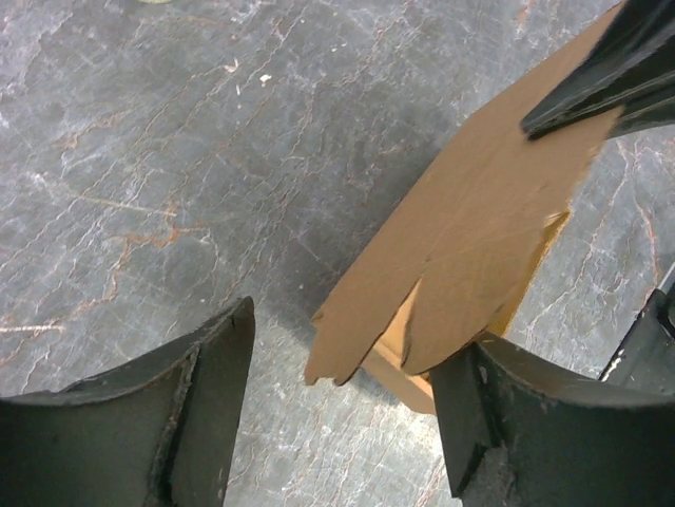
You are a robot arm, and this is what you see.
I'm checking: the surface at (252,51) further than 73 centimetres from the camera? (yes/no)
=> No
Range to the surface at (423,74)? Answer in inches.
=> I'd estimate 13.8 inches.
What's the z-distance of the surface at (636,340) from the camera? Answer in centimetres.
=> Its depth is about 35.6 centimetres.
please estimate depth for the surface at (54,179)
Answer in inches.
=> Close to 9.6 inches.
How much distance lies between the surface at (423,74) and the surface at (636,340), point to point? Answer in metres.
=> The distance is about 0.294 metres.
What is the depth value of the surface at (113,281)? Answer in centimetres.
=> I'd estimate 24.3 centimetres.
